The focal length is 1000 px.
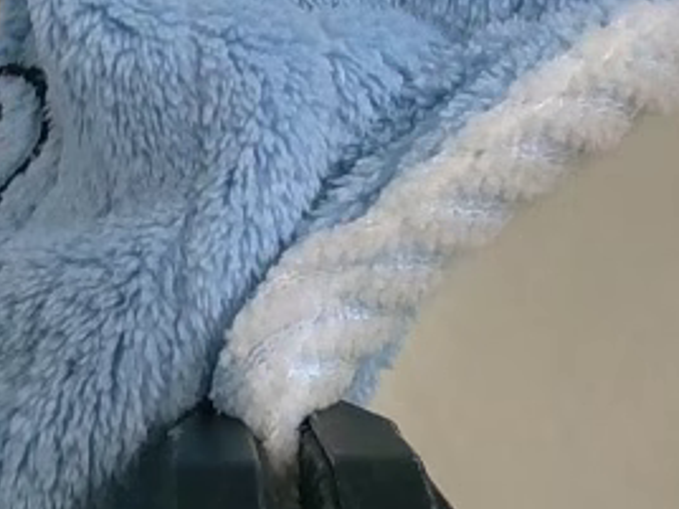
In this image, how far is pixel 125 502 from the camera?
86 mm

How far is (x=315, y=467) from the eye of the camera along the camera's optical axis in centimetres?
7.8

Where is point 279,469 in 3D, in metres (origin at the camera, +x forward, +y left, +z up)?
(0.083, 0.005, -0.018)

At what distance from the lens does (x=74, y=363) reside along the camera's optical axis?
0.293 ft

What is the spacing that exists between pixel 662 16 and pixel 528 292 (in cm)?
2.9

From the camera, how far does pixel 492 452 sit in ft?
0.34

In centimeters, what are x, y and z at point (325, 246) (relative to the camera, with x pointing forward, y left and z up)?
(9.3, 0.2, 0.1)

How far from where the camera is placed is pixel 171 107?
0.10 meters

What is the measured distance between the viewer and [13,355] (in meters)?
0.09

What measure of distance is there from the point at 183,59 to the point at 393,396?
0.131 feet

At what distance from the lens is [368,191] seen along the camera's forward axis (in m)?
0.10

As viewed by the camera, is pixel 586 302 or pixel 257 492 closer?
pixel 257 492

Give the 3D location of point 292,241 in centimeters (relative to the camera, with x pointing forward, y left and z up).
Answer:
(9.4, 0.5, 0.1)

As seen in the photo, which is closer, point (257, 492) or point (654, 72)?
point (257, 492)

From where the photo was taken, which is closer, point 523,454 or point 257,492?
point 257,492

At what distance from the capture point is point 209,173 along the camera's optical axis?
0.312ft

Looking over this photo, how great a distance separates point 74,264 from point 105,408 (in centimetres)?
1.6

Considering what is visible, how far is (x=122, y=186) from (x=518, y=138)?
3.8cm

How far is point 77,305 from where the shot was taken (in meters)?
0.09

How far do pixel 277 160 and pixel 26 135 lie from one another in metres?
0.03
